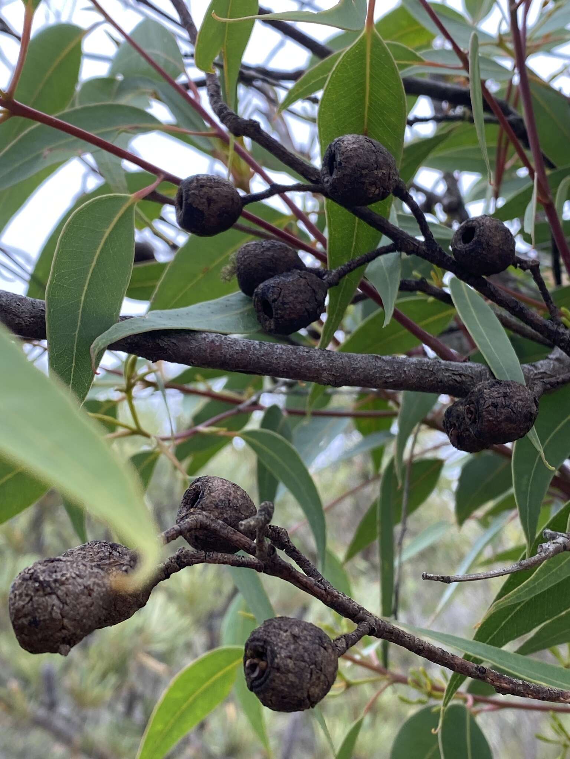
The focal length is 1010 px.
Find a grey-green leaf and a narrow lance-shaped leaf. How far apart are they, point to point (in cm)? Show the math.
Grey-green leaf: pixel (88, 285), depth ≈ 28.7 cm
Narrow lance-shaped leaf: pixel (359, 114), depth ≈ 28.9 cm
Difference across the image ≈ 9.2 cm
Depth difference = 28.9 - 28.7 = 0.2 cm
Total distance = √(difference across the image² + depth difference²) = √(9.2² + 0.2²) = 9.2 cm
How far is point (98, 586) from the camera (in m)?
0.203
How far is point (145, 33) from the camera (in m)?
0.419
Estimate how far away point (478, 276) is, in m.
0.283
